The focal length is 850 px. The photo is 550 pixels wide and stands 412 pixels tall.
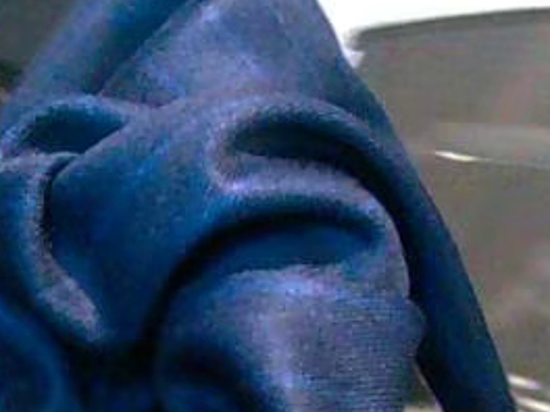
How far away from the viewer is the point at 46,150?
10.1 cm

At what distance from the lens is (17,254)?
0.296 ft

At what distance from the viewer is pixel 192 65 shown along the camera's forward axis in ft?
0.35

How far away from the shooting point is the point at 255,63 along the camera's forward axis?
0.11 meters

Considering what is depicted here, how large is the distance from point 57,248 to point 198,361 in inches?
0.99

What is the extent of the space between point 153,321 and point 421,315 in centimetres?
2.8

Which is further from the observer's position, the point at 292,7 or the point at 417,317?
the point at 292,7

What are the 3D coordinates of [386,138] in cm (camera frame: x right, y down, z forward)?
(1.3, -0.8, 9.9)

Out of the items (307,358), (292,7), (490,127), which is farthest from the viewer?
(490,127)

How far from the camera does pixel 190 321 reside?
0.08 meters

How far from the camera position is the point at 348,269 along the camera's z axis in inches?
3.29

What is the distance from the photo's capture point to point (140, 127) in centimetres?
9.3

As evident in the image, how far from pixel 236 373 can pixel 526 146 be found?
0.31 m

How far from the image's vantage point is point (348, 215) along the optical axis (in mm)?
85

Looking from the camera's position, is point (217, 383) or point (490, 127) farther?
point (490, 127)

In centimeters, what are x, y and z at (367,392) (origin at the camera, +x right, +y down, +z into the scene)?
(0.8, 1.7, 7.6)

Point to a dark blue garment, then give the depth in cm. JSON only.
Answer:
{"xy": [159, 363], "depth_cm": 8.1}
